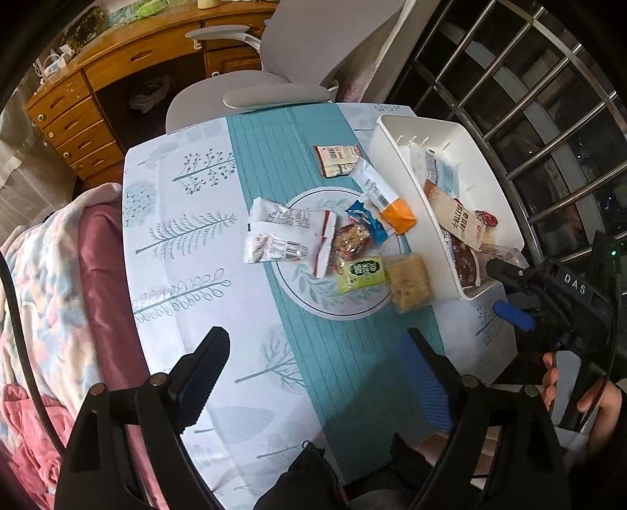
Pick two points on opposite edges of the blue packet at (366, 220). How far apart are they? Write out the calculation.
Actual size ≈ 7.6 cm
Edges: (351, 205), (385, 241)
Apparent size = √((385 - 351)² + (241 - 205)²) = 50 px
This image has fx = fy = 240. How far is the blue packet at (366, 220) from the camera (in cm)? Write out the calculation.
Distance = focal length × actual size / apparent size = 240 × 7.6 / 50 = 36.5 cm
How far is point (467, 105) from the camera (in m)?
0.437
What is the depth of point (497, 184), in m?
0.359
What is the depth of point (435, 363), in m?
0.079
